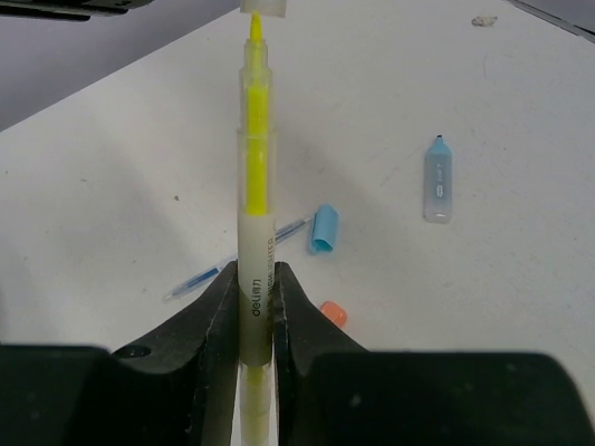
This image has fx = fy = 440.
depth reading for the surface at <134, 122> ... 523 mm
the surface at <435, 102> z-depth ... 490 mm
nearest to cam (the surface at <17, 182>|the surface at <335, 269>) ... The surface at <335, 269>
the surface at <493, 248> camera range ... 390 mm
